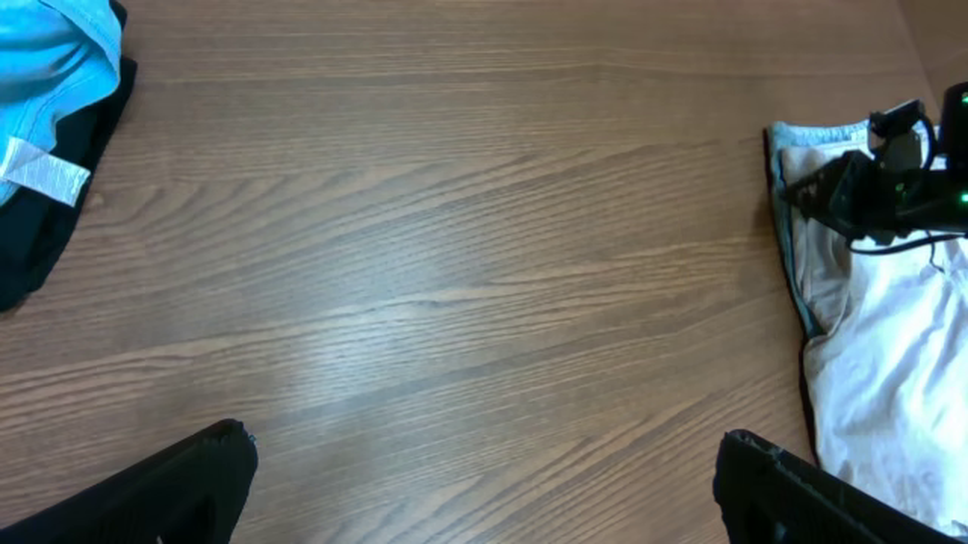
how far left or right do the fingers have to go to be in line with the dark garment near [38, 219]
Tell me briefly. Something like 28.6 cm to the left.
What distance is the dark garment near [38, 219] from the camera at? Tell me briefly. Approximately 31.1 cm.
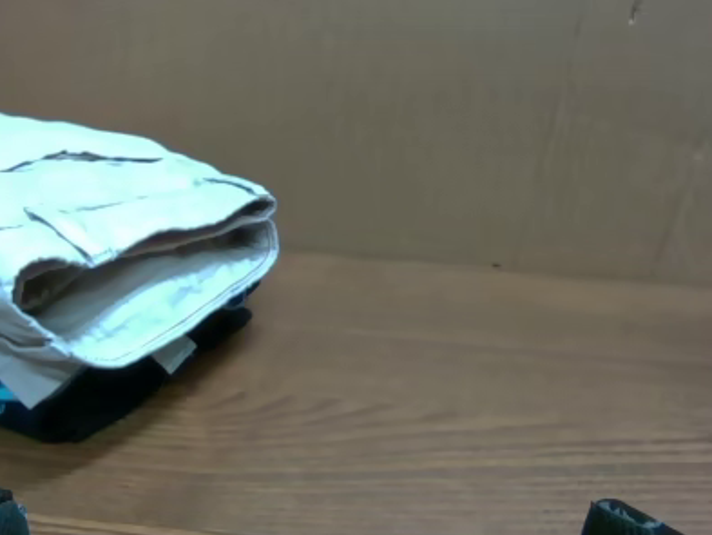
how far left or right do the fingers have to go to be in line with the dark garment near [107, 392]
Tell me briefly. Something like 12.1 cm to the left.
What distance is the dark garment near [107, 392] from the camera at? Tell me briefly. Approximately 36.2 cm.
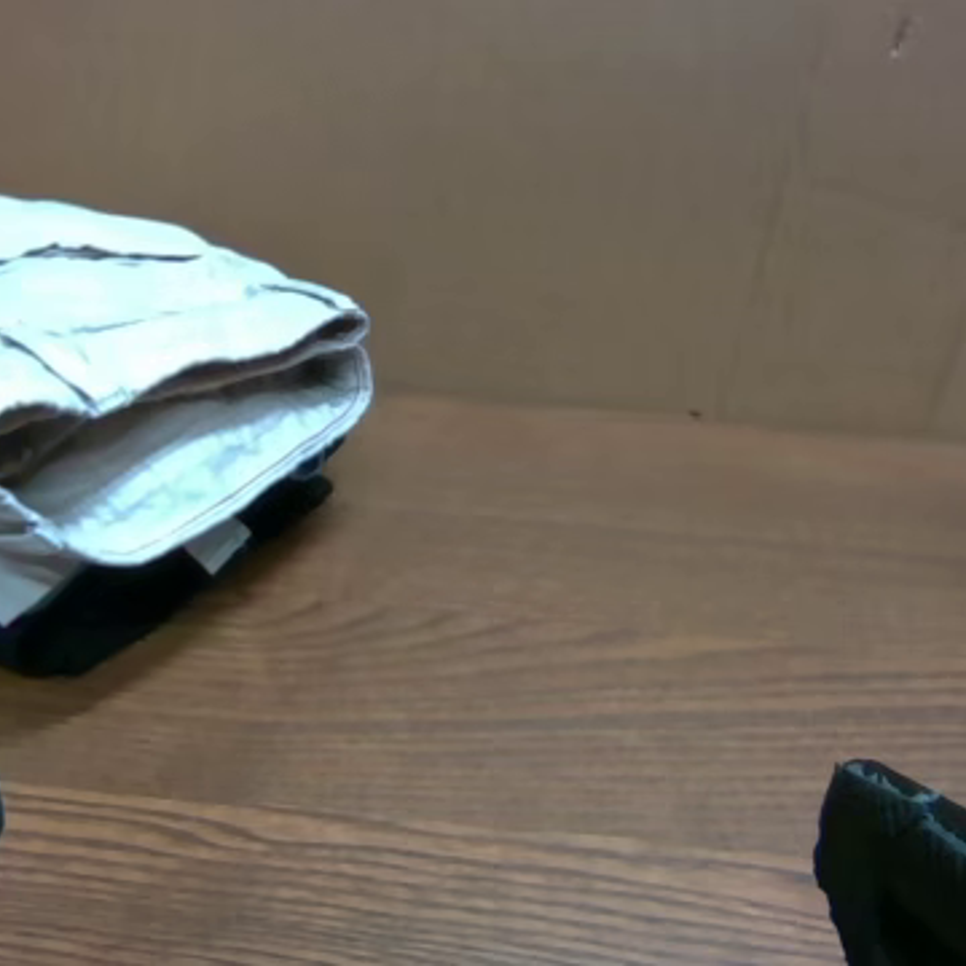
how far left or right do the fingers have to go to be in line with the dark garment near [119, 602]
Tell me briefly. Something like 12.1 cm to the left.
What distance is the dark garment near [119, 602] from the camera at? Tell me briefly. Approximately 36.1 cm.
